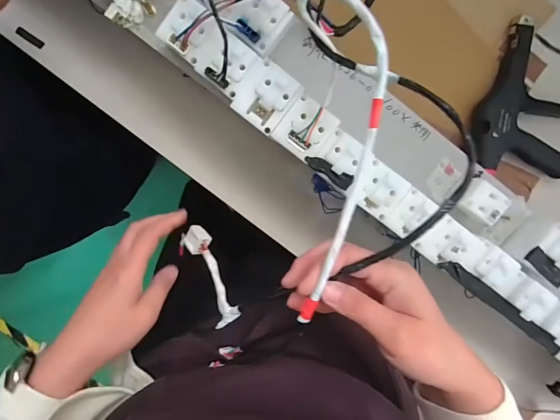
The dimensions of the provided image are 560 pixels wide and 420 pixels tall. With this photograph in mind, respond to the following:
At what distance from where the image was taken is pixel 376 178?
0.336 m

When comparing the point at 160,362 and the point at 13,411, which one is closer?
the point at 13,411

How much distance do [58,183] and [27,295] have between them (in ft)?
4.616

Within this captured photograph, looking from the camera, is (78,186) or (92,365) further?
(78,186)

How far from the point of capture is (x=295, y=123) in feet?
1.059

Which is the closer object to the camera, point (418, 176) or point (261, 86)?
point (261, 86)

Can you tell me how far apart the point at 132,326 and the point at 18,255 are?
19.3 cm

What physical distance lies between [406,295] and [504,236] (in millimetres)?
215

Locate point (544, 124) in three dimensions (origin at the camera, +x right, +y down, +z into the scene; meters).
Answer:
(0.332, -0.110, 0.458)

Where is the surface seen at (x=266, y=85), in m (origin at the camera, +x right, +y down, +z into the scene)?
(-0.013, -0.113, 0.311)

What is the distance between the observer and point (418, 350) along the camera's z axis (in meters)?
0.243

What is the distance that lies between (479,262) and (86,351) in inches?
14.32

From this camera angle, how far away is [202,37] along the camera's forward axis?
0.300 metres

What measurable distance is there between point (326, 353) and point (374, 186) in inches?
6.50

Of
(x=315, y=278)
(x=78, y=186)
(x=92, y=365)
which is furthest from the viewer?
(x=78, y=186)

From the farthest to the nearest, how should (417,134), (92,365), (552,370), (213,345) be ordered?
1. (552,370)
2. (417,134)
3. (213,345)
4. (92,365)

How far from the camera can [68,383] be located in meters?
0.282

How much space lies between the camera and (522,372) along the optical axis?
51.2 centimetres

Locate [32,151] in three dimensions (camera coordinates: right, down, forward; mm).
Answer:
(-275, -65, 375)

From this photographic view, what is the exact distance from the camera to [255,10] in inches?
11.65

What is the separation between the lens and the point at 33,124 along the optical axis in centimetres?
36.9

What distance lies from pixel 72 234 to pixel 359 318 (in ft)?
1.238

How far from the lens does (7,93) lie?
344mm
